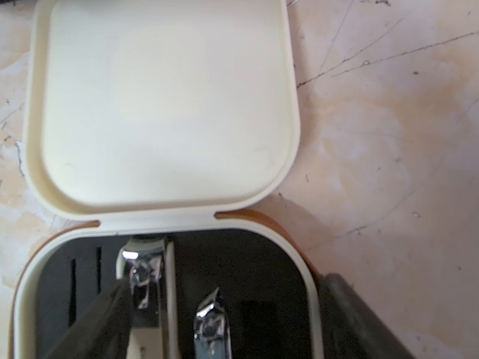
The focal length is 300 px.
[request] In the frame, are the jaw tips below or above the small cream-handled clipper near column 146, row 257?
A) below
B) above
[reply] A) below
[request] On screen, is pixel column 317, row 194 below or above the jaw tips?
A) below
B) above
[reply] B) above
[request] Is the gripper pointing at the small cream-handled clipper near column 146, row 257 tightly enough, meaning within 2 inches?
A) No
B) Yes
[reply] B) Yes
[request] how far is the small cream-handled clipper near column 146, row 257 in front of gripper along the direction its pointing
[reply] 19 millimetres.
